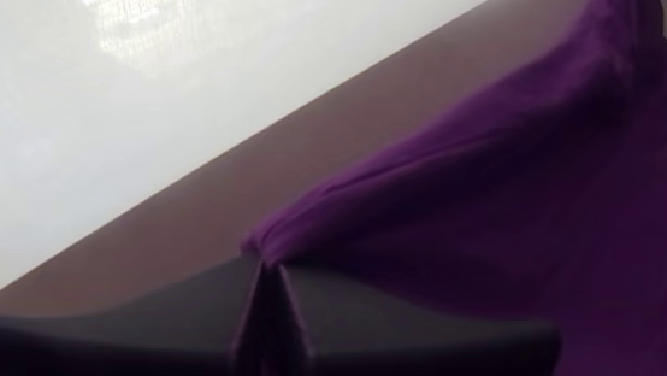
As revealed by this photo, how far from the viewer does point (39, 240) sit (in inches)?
13.88

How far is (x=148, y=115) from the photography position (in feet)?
1.17

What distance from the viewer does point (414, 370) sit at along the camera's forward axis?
43 mm

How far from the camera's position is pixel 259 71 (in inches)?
16.35

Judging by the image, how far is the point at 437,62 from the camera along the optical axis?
0.26 meters

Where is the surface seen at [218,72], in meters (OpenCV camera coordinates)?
(-0.110, -0.111, 0.380)

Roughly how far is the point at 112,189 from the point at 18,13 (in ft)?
0.71

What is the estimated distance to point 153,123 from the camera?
36.7 cm

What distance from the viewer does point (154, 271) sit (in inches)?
6.52

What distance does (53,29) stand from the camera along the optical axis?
9.17 inches

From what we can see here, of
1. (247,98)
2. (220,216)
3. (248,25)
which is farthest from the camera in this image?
(247,98)

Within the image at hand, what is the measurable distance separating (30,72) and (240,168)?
7.77 inches

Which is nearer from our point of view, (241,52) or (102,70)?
(102,70)

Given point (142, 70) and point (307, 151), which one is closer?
point (307, 151)

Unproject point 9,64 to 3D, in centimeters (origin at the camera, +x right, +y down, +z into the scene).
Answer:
(-23.1, -8.6, 22.2)

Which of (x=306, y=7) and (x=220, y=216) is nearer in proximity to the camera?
(x=220, y=216)

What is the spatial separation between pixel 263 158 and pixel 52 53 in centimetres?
19.5

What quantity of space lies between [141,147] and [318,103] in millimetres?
232

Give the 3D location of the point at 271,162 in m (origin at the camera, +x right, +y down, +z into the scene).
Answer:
(-0.031, -0.013, 0.203)

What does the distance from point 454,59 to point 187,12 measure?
21.7 cm

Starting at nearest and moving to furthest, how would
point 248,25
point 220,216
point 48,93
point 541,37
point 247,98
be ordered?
point 220,216, point 48,93, point 541,37, point 248,25, point 247,98

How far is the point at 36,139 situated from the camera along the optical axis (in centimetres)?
28.2

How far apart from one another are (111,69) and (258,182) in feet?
0.65
